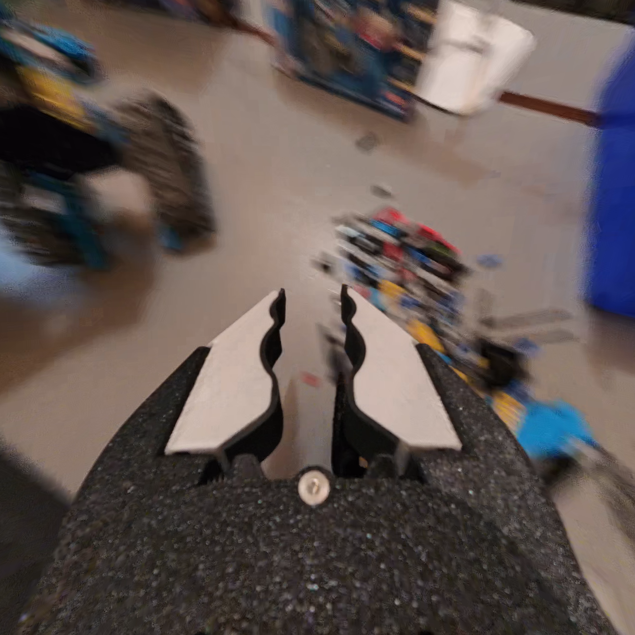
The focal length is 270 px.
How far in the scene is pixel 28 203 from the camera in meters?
0.200

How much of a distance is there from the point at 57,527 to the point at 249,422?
0.210 metres

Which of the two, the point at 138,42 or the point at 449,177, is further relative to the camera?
the point at 138,42

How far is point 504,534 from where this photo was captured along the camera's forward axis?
0.158ft

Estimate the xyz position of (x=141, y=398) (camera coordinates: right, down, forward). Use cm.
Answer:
(-13.7, 6.3, 20.7)

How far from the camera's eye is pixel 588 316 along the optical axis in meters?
0.207

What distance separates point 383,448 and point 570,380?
8.21 inches

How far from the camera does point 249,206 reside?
0.259m

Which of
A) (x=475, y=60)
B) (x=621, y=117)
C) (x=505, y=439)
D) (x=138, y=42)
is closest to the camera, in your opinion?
(x=505, y=439)

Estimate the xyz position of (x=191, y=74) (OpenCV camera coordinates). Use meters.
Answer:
(-0.152, -0.295, 0.324)

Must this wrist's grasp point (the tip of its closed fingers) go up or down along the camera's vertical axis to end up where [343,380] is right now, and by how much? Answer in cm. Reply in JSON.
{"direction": "down", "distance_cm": 6.2}

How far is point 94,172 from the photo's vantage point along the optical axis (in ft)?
0.701

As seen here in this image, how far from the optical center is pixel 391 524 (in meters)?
0.047

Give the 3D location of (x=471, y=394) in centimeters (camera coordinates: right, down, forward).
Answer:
(4.3, 2.2, 7.5)

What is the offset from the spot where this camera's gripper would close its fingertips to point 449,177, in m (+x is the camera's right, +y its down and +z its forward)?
(0.129, -0.120, 0.105)

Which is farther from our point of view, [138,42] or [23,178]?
[138,42]

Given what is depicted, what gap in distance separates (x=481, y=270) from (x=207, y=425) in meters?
0.238

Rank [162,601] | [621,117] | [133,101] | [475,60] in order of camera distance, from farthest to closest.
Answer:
[475,60], [621,117], [133,101], [162,601]

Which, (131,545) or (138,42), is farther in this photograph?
(138,42)

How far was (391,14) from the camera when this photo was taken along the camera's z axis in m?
0.228

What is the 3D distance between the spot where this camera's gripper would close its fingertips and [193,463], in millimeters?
108

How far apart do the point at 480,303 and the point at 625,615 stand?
0.638 ft

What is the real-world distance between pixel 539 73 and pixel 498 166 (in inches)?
5.79

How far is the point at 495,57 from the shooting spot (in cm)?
30.0

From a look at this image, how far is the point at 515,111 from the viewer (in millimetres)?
279

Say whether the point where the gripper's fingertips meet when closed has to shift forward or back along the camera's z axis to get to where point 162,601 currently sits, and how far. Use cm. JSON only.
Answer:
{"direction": "back", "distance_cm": 11.3}

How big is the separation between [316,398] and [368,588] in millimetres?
161
